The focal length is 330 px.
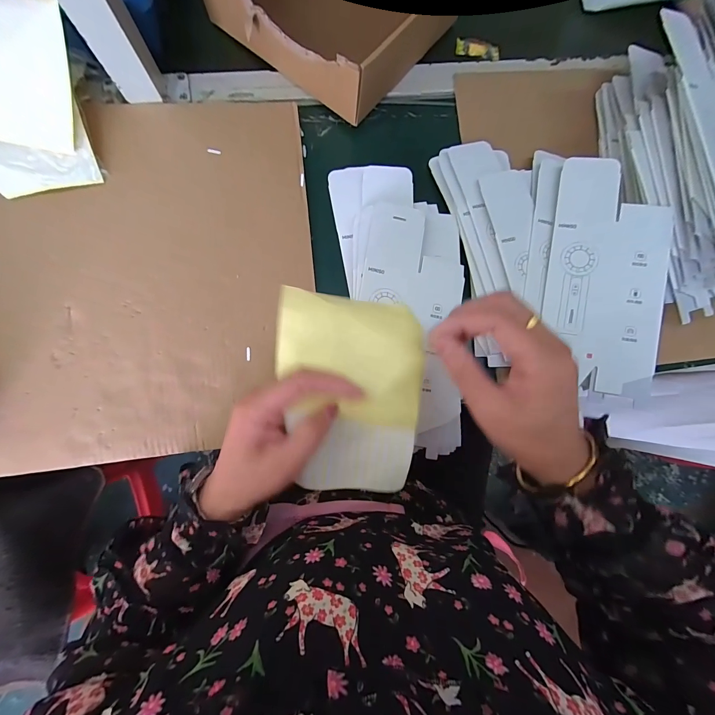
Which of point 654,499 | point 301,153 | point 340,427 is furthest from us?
point 654,499

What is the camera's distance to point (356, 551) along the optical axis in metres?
0.227

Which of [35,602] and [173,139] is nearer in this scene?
[173,139]

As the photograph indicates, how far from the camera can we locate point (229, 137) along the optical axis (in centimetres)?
40.6

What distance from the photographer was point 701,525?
1234 millimetres

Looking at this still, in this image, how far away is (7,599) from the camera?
558 millimetres

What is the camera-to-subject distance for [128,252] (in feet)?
1.246

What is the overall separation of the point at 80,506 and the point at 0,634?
20.4 centimetres

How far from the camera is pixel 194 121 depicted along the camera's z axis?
0.403 metres

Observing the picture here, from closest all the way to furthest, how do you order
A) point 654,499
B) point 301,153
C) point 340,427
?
point 340,427 → point 301,153 → point 654,499

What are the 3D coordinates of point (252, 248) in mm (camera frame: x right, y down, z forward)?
(-126, -131, 399)

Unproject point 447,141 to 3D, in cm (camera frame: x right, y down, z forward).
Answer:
(11.6, -28.0, 43.2)

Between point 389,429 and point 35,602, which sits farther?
point 35,602

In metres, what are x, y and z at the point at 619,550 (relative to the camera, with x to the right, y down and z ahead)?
(0.191, 0.141, 0.243)

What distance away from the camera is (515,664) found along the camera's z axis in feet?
0.589

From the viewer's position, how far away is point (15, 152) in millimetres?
361

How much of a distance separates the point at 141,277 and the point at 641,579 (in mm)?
533

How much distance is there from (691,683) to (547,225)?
0.414 metres

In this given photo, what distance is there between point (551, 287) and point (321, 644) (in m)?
0.397

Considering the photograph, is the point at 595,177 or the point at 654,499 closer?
the point at 595,177

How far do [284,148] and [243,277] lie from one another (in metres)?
0.169

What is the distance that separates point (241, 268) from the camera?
1.292 ft

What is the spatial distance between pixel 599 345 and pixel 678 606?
9.32 inches
